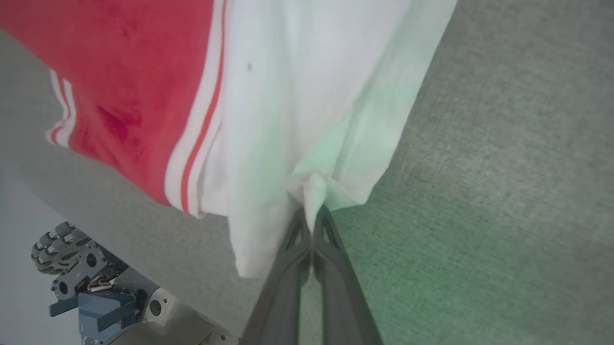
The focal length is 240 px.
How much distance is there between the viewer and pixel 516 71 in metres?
0.08

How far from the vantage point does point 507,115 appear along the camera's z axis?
85 mm

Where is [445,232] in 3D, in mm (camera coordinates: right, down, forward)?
(55, 24, 94)

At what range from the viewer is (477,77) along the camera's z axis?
0.282ft

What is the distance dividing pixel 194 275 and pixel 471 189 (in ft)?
0.47

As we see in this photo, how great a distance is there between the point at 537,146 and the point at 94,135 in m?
0.19

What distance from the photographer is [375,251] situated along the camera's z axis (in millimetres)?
102

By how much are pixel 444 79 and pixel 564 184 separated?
0.06 meters

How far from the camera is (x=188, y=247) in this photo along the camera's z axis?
0.13 metres

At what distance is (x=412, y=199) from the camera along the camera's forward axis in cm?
9.6

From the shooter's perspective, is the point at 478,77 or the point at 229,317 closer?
the point at 478,77

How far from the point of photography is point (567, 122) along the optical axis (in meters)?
0.08

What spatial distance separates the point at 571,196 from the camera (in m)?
0.08

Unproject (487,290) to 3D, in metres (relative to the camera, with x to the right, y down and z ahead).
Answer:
(0.071, 0.047, 0.093)

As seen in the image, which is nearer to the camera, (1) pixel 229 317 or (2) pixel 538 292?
(2) pixel 538 292

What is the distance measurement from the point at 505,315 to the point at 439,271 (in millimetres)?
30

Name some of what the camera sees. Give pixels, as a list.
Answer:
- wide white cuff (307, 95)
